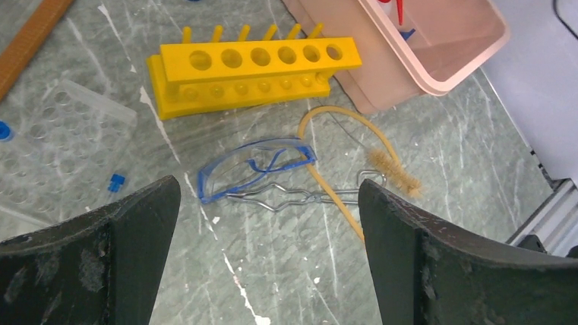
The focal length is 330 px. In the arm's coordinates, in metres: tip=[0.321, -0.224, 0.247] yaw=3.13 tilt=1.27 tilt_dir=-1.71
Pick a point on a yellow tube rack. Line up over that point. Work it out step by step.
Yellow tube rack: pixel (214, 76)
Where the gripper would land: (194, 230)
Gap right in the picture ≈ -0.009 m, ignoring height (the point only appears right of the landing spot because of the viewpoint)
Gap up in the picture ≈ 0.137 m
Picture right, in the arm's axes = (cos(yaw), sin(yaw)) = (cos(3.13), sin(3.13)) = (-1.000, 0.012)
Picture up, in the arm's axes = (-sin(yaw), cos(yaw)) = (-0.012, -1.000)
Move = gap right × picture right + gap up × picture up = -0.009 × (-1.000, 0.012) + 0.137 × (-0.012, -1.000) = (0.007, -0.137) m
Target = tip + move = (0.321, -0.224) + (0.007, -0.137) = (0.328, -0.361) m
Length of the move = √(0.007² + (-0.137)²) = 0.137 m
Lined up to begin with (within 0.02 m)? 0.137 ≥ 0.02, so no
